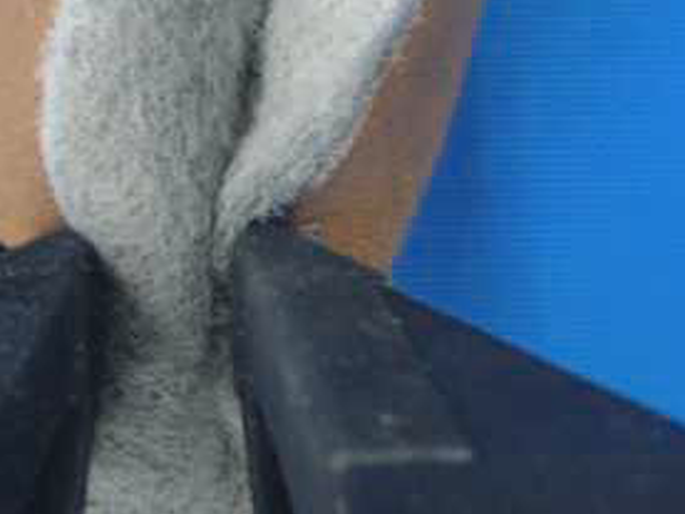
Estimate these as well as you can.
Say how much deeper the sponge near (244, 3) sits than the spot at (338, 383).
=> 60 millimeters
Say how much deeper the spot at (122, 18) sits than the spot at (35, 276).
=> 22 millimeters
Say how much deeper the spot at (641, 319) sits than the spot at (170, 177).
=> 36 millimeters
Say how much deeper the spot at (209, 289) sits than the spot at (584, 495).
=> 73 millimeters
how far is it the spot at (209, 289) to the spot at (584, 495)
=> 78 millimeters
Length of the straight line joining the spot at (122, 18) and the sponge near (244, 3)?
=> 13 millimeters
